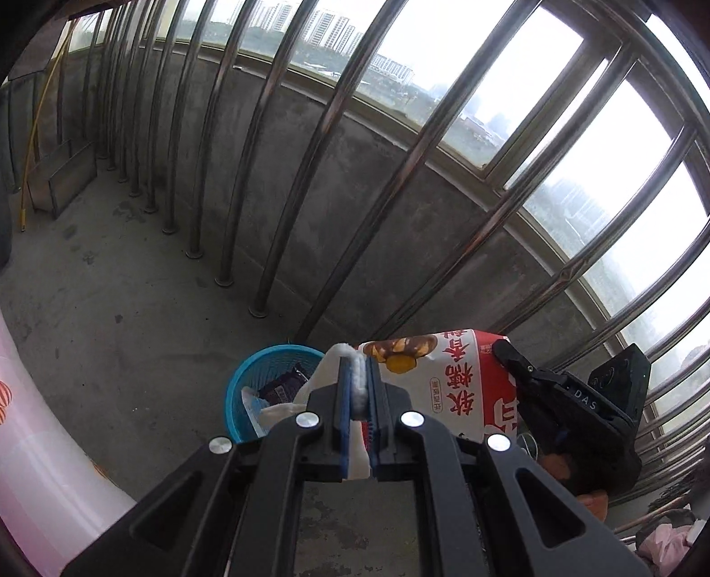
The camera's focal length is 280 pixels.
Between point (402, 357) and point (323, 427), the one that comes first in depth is point (323, 427).
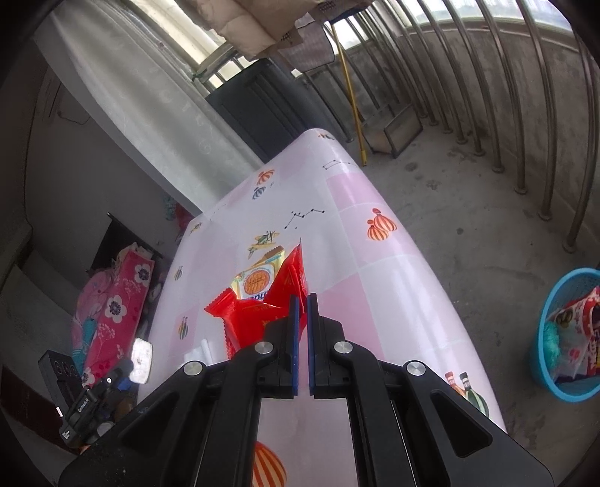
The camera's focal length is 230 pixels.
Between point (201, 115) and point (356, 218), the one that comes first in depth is point (356, 218).
